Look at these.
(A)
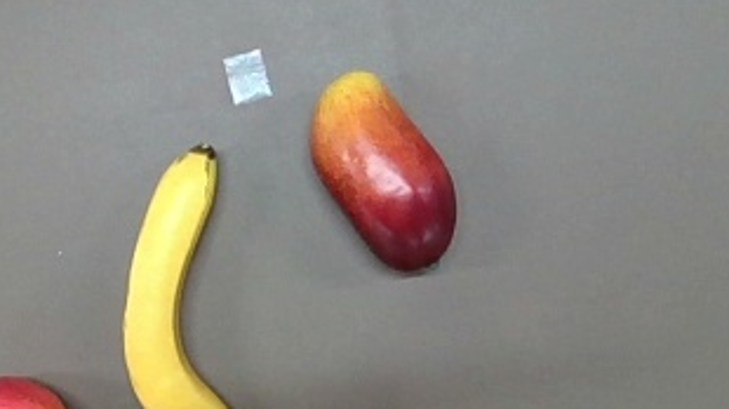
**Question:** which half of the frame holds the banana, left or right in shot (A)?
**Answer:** Left.

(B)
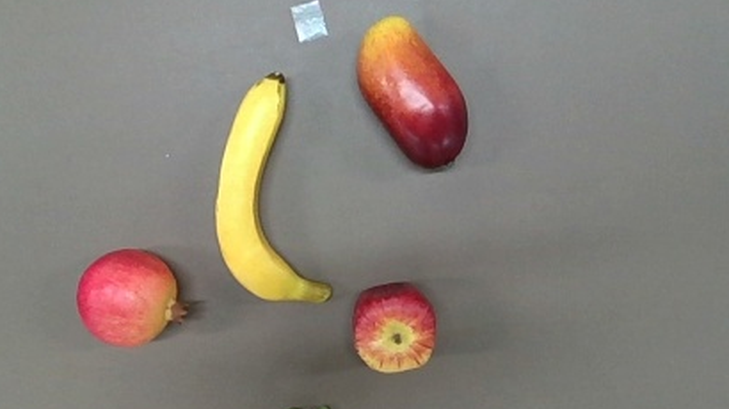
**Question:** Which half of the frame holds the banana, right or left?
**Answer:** Left.

